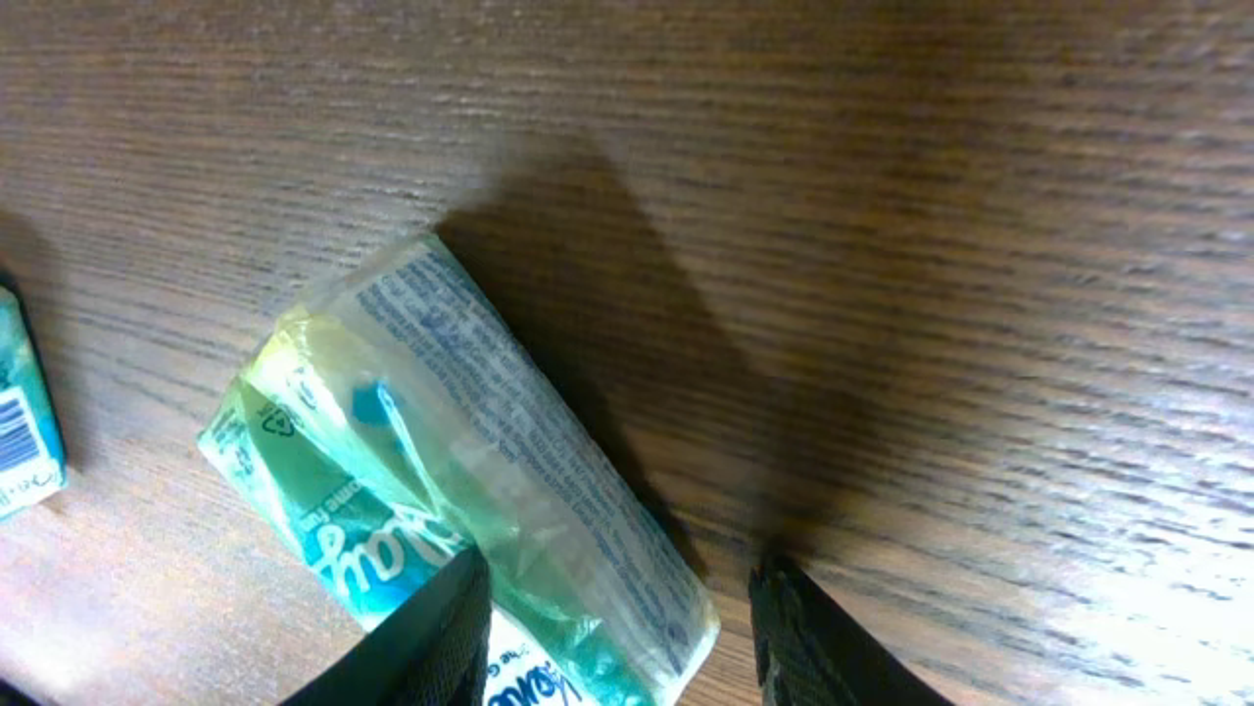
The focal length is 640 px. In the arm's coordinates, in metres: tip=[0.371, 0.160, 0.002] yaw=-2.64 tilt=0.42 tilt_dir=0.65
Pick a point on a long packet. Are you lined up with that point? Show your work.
Long packet: at (394, 438)
Where the gripper would land: (620, 584)
Offset right in the picture ≈ -0.027 m
Offset up in the picture ≈ 0.026 m
Picture right, in the arm's axes = (cos(yaw), sin(yaw)) = (cos(-2.64), sin(-2.64)) = (-0.877, -0.481)
Picture up, in the arm's axes = (-sin(yaw), cos(yaw)) = (0.481, -0.877)
Move = offset right · picture right + offset up · picture up = -0.027 · (-0.877, -0.481) + 0.026 · (0.481, -0.877) = (0.036, -0.010) m
Target = tip + move = (0.371, 0.160) + (0.036, -0.010) = (0.407, 0.150) m
Distance to move = √(0.036² + (-0.010)²) = 0.037 m
Lined up (within 0.02 m)? 0.037 ≥ 0.02, so no
